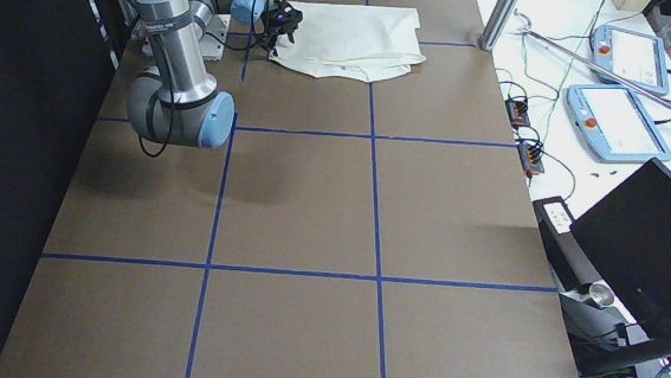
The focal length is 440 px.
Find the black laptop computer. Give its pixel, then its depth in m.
(625, 237), 0.878 m
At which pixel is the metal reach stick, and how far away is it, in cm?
(586, 59), 153.2 cm
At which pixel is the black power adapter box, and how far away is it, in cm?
(572, 267), 106.7 cm
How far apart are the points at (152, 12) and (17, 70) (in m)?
0.44
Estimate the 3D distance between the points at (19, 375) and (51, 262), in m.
0.23
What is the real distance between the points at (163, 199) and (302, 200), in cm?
35.4
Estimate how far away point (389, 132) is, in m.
1.25
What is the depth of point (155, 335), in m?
0.93
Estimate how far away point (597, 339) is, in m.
0.98
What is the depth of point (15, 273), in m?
1.02
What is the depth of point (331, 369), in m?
0.90
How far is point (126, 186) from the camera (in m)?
1.14
